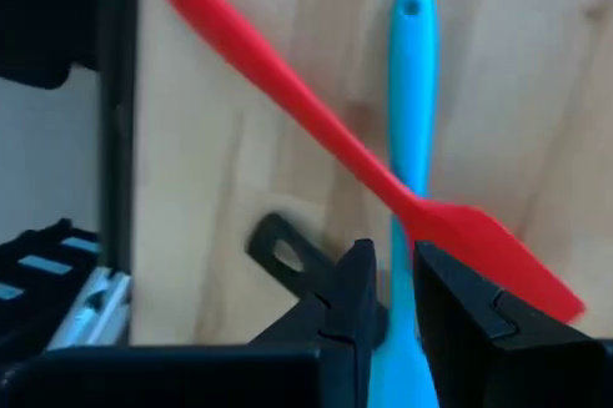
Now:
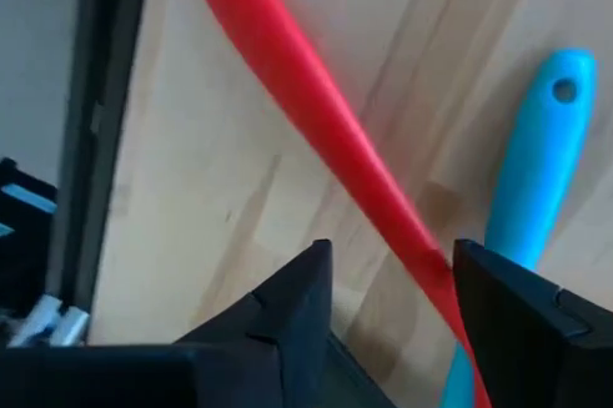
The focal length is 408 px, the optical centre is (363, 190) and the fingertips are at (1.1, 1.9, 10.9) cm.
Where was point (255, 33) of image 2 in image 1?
[213, 26]
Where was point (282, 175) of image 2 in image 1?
[250, 122]
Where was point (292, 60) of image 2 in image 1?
[244, 42]
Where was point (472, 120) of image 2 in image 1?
[365, 42]
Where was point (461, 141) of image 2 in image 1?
[360, 64]
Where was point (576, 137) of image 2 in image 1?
[430, 41]
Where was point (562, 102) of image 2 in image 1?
[413, 14]
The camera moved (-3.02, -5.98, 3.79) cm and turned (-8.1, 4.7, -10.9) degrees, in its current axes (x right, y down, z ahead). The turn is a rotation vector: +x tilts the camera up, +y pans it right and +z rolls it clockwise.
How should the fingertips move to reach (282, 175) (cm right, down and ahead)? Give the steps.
Match in image 1: (250, 122)
Lens distortion: small
Without the rotation = (250, 122) rotated by (8.1, -4.7, 10.9) degrees = (230, 33)
Shift in y = 33 - 175 = -142 px
Pixels from centre = 33 - 190 = -157 px
Depth = (focal length × move down - pixels from centre × move ahead) / shift = (408 × (-5.98) - (-157) × 3.79) / (-142) = (-2439.84 - (-595.03)) / (-142) = -1844.81 / (-142) = 13.0 cm
Right of the camera = (x - centre x) × depth / focal length = (282 - 363) × 13.0 / 408 = -2.6 cm
Down from the camera = (y - centre y) × depth / focal length = (175 - 190) × 13.0 / 408 = -0.5 cm
From the fingertips = (right, down, depth) - fingertips = (-2.6, -0.5, 13.0) - (1.1, 1.9, 10.9) = (-3.7, -2.4, 2.1) cm
If I closed now, would that point be between the fingertips? no
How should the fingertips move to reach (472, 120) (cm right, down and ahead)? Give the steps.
Match in image 1: (365, 42)
Lens distortion: small
Without the rotation = (365, 42) rotated by (8.1, -4.7, 10.9) degrees = (366, -27)
Shift in y = -27 - 120 = -147 px
Pixels from centre = -27 - 190 = -217 px
Depth = (focal length × move down - pixels from centre × move ahead) / shift = (408 × (-5.98) - (-217) × 3.79) / (-147) = (-2439.84 - (-822.43)) / (-147) = -1617.41 / (-147) = 11.0 cm
Right of the camera = (x - centre x) × depth / focal length = (472 - 363) × 11.0 / 408 = 2.9 cm
Down from the camera = (y - centre y) × depth / focal length = (120 - 190) × 11.0 / 408 = -1.9 cm
From the fingertips = (right, down, depth) - fingertips = (2.9, -1.9, 11.0) - (1.1, 1.9, 10.9) = (1.8, -3.8, 0.1) cm
If I closed now, would that point be between the fingertips? no
